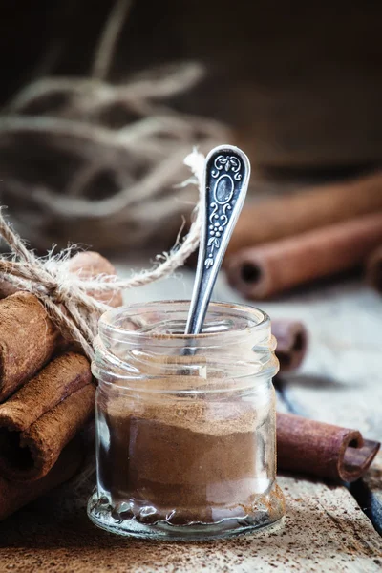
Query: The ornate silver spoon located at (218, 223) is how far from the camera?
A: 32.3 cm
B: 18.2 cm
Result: A
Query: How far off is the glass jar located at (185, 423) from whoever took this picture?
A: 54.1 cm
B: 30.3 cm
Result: B
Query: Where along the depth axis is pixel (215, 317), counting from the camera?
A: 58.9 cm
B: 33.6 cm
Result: B
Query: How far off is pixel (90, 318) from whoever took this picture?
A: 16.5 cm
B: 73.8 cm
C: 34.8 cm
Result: C
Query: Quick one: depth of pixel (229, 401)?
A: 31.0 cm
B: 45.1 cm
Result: A
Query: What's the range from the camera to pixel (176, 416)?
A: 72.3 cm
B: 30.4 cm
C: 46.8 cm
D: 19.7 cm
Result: B
